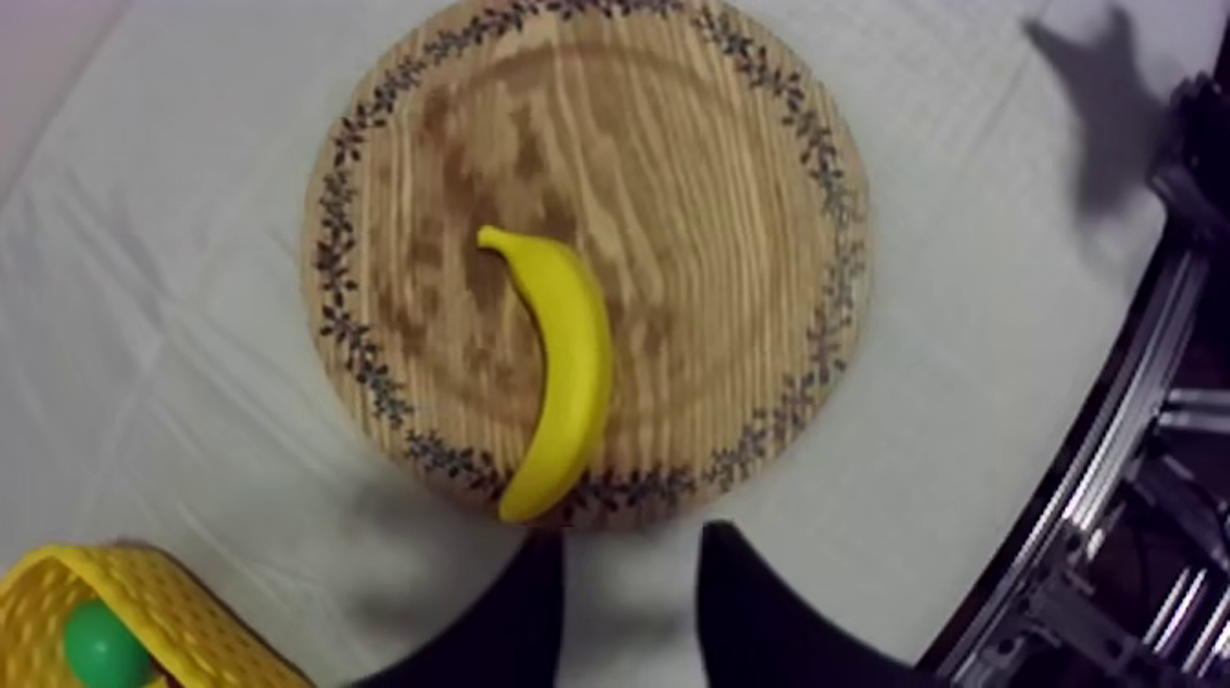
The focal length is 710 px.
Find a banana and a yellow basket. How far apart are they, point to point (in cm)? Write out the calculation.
Banana: at (553, 279), depth ≈ 36.9 cm
Yellow basket: at (202, 646), depth ≈ 30.6 cm
Difference across the image ≈ 27.1 cm
Depth difference = 36.9 - 30.6 = 6.3 cm
Distance = √(difference across the image² + depth difference²) = √(27.1² + 6.3²) = 27.8 cm
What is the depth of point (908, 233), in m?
0.379
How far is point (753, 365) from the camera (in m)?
0.376
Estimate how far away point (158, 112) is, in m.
0.408
